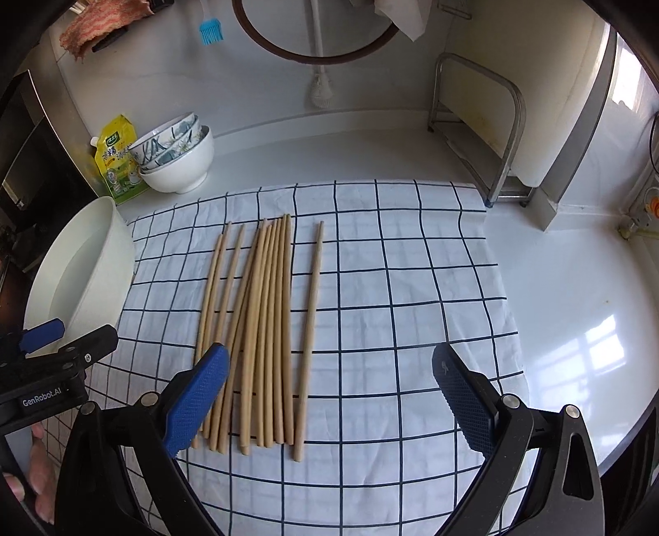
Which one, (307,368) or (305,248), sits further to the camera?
(305,248)

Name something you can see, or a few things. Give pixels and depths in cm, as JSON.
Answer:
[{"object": "metal rack", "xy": [482, 136], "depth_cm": 25.5}]

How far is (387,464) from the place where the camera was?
15.7cm

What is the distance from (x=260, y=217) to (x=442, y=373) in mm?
266

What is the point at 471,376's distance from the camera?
7.8 cm

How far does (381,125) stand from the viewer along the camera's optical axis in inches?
15.34

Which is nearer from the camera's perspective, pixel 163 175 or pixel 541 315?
pixel 541 315

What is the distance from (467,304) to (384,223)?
4.98 inches

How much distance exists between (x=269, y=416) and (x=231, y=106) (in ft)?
1.486

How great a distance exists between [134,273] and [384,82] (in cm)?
49.2

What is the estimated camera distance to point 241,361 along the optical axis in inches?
8.27

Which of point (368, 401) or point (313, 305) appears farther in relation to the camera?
point (313, 305)

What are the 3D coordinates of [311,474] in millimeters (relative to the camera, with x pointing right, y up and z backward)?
(-16, -153, -158)

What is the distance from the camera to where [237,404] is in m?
0.191

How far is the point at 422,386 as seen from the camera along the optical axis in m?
0.186

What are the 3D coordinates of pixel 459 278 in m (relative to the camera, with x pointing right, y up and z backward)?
(0.129, 0.003, -0.231)

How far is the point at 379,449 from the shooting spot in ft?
0.540

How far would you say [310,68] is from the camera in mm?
298
